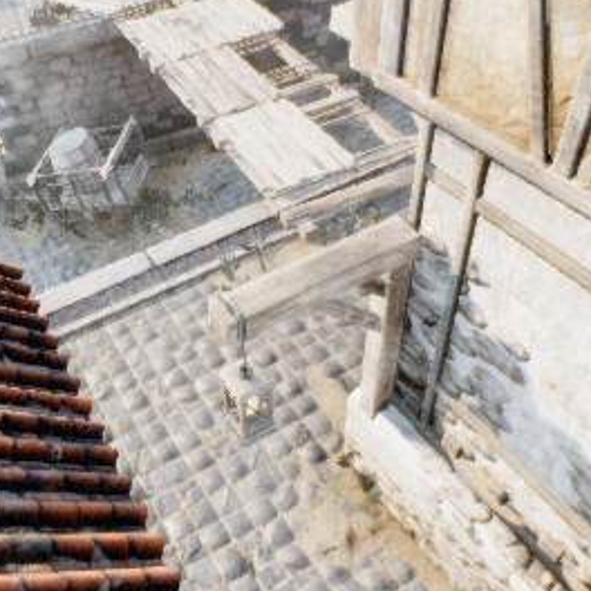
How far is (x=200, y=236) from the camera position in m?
9.31

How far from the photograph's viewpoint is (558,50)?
11.3 ft

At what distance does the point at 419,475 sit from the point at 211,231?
172 inches

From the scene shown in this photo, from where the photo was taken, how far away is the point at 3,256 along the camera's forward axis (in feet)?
45.6

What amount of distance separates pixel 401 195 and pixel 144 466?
5130 mm

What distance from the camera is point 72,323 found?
27.5 ft

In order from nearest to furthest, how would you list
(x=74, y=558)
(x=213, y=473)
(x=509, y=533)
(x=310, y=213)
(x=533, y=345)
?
(x=74, y=558) → (x=533, y=345) → (x=509, y=533) → (x=213, y=473) → (x=310, y=213)

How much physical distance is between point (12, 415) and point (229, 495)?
12.5 feet

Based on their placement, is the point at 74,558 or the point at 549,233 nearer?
the point at 74,558

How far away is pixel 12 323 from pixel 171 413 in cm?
354

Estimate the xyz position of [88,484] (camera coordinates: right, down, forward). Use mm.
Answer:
(-1048, 943, 3519)

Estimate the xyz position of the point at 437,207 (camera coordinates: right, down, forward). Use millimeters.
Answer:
(859, -592, 4955)

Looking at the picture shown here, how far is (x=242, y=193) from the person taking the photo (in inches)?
603

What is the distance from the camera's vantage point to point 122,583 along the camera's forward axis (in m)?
3.15

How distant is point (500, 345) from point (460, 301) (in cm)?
38

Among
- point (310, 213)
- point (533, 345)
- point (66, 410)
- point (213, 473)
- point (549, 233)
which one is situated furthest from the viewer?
point (310, 213)

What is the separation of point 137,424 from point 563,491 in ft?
13.2

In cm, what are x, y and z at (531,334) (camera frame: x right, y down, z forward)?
(134, 21, 478)

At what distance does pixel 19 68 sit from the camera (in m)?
13.9

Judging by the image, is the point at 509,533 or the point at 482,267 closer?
the point at 482,267

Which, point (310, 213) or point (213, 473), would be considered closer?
point (213, 473)

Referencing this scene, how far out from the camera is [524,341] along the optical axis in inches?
191

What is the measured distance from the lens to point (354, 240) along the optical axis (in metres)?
5.05
